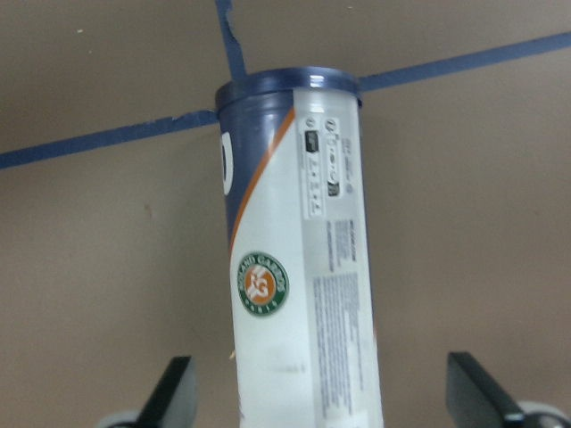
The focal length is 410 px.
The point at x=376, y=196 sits 26cm from the camera.
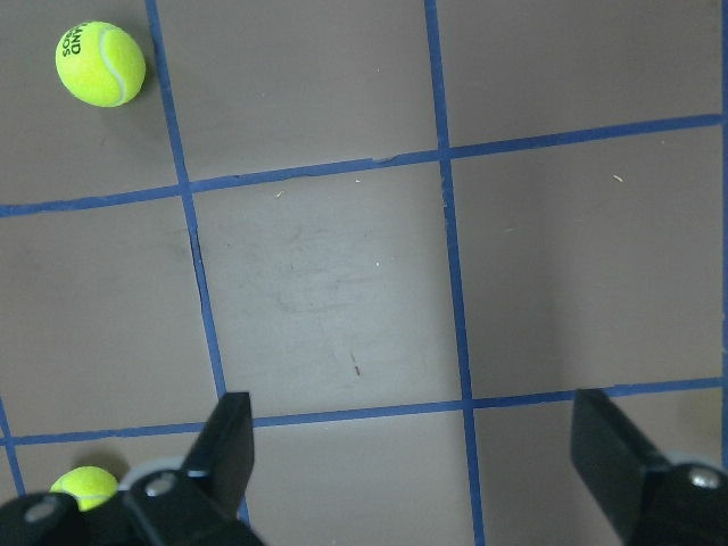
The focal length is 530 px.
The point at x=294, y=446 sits 53cm from the camera.
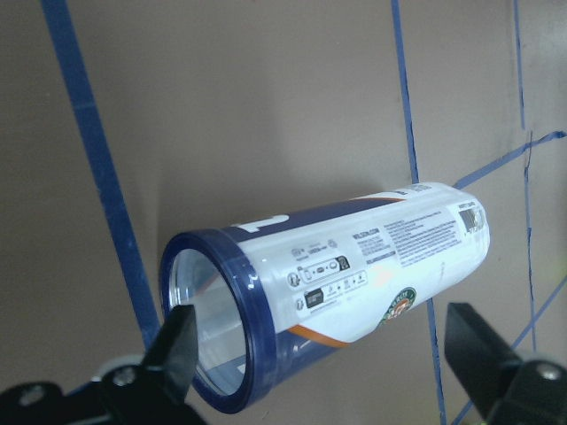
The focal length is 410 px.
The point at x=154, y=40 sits 20cm from the camera.
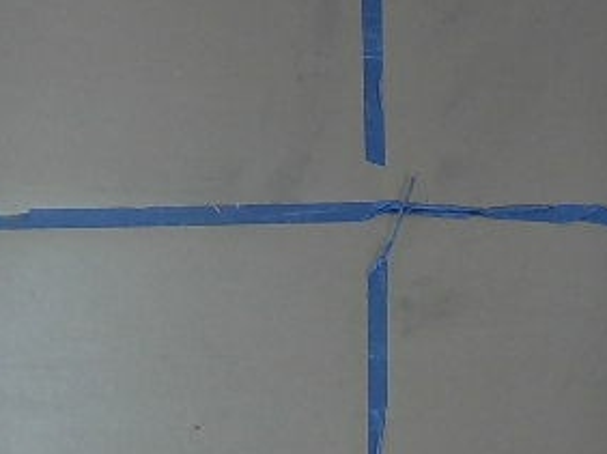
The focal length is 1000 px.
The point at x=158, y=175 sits 50cm from the camera.
